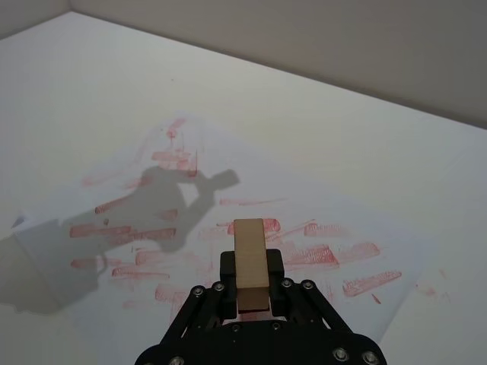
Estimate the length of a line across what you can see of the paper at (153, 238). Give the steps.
Real span ≈ 29.6 cm
Edges: (27, 250), (388, 218)
Apparent span = sqrt((388 - 27)^2 + (250 - 218)^2) = 362 px
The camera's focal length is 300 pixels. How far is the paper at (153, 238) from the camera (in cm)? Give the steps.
Depth = focal length * real span / apparent span = 300 * 29.6 / 362 = 24.5 cm
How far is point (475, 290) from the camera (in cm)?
18.9
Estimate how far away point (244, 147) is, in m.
0.301
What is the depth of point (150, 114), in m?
0.359
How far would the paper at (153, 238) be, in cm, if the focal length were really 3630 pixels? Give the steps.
Depth = focal length * real span / apparent span = 3630 * 29.6 / 362 = 296.8 cm
